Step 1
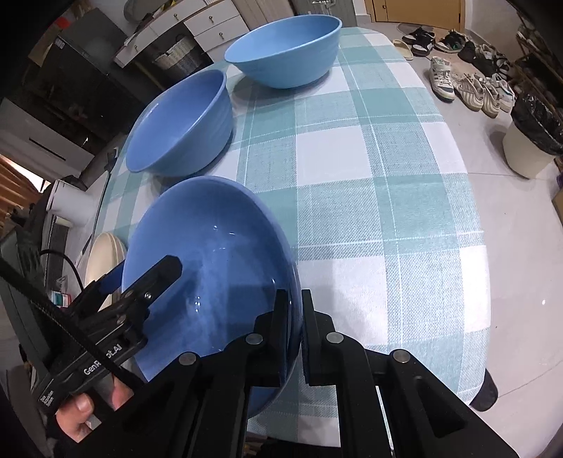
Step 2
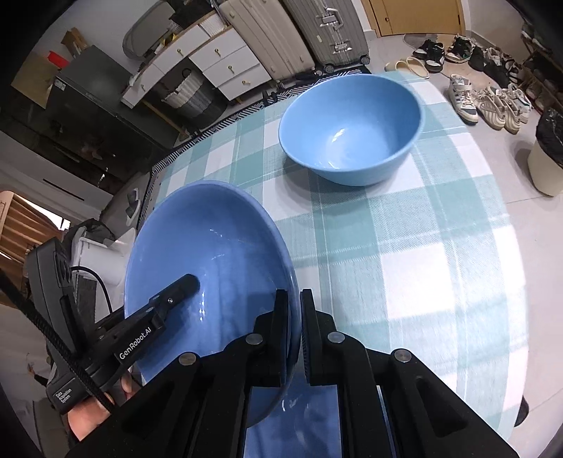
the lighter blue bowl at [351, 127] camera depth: 11 in.
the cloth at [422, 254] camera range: 8 in.
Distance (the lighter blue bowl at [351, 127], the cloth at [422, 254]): 8 in.
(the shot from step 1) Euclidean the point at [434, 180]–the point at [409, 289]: 4 in.
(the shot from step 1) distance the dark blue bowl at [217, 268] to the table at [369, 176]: 7 in.
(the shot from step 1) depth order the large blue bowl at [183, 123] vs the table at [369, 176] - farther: The large blue bowl.
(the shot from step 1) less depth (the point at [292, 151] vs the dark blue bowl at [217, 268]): The dark blue bowl at [217, 268].
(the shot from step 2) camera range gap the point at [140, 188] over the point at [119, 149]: 12 in.
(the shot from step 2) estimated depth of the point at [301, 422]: 7 in.
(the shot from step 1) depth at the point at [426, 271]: 6 in.
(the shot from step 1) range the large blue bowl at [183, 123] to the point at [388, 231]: 13 in.
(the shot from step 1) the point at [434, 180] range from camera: 7 in.
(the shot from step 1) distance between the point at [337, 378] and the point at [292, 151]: 9 in.
